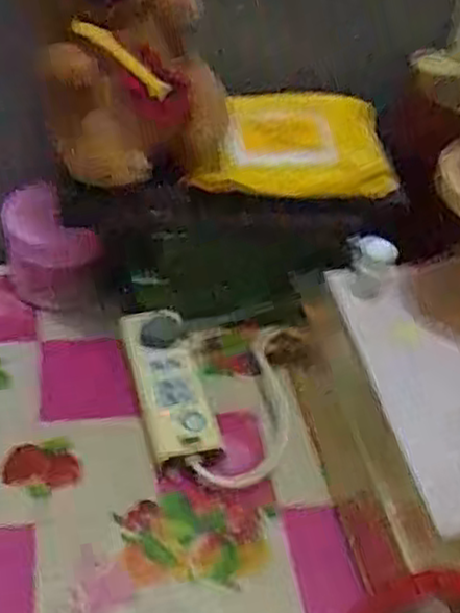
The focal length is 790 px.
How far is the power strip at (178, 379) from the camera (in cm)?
70.8
